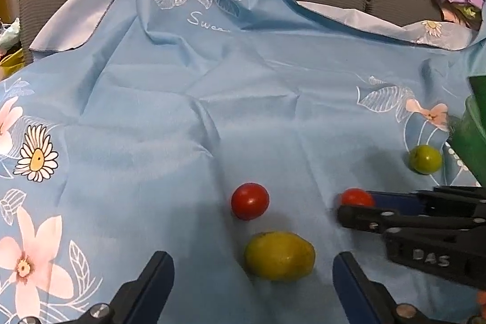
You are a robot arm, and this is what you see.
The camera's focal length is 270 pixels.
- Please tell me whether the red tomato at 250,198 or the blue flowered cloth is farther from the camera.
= blue flowered cloth
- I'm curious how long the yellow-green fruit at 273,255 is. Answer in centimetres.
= 4.6
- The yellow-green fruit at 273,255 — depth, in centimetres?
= 16.3
